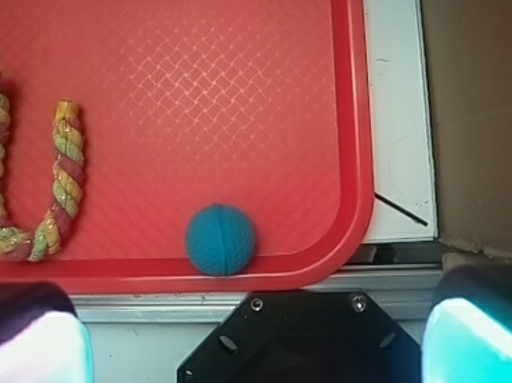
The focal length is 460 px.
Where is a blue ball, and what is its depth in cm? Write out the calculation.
Location: (222, 239)
Edges: (208, 274), (231, 207)
Span in the image = √((231 − 208)² + (274 − 207)²) = 71 px
Physical span ≈ 4.1 cm
Distance = focal length × physical span ÷ span in the image = 460 × 4.1 ÷ 71 = 26.6 cm
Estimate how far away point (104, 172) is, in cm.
29.4
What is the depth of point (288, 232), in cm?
28.8
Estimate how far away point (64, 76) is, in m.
0.301
